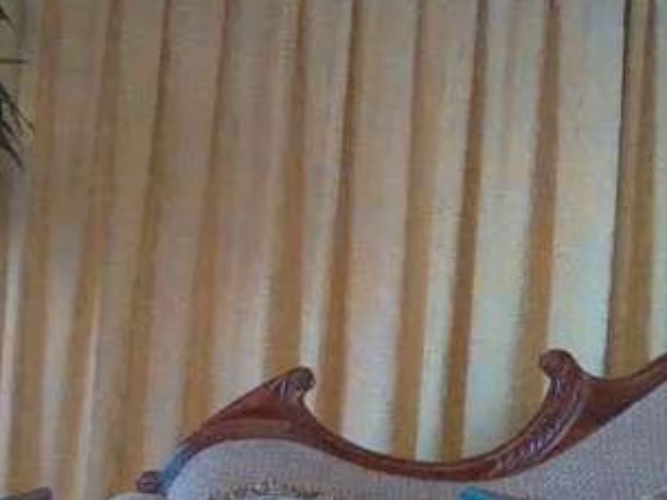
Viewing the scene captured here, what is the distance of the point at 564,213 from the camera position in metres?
2.476

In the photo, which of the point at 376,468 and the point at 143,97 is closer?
the point at 376,468

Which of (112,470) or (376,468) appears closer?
(376,468)

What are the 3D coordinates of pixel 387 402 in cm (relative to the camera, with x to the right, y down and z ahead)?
(14.4, 42.7, 242.9)

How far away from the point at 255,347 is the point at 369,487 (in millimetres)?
705

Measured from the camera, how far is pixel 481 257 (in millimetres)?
2471

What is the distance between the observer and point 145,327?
2.437 m

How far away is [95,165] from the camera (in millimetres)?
2454

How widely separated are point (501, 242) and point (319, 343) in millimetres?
572

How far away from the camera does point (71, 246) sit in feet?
8.009

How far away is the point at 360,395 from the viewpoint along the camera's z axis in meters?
2.438

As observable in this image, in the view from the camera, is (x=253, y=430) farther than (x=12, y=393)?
No

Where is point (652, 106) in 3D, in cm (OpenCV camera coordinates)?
(86.5, -39.0, 253.8)

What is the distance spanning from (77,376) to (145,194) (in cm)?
56.6

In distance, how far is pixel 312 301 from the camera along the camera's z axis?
2.444 meters

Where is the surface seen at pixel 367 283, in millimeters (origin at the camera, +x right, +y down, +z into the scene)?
(88, 98, 2454)

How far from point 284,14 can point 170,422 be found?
1.207 metres

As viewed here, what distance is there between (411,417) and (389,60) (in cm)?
100.2

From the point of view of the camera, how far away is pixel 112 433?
242.3cm

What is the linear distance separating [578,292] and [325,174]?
0.757 m

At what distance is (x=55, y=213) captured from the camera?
2444 millimetres
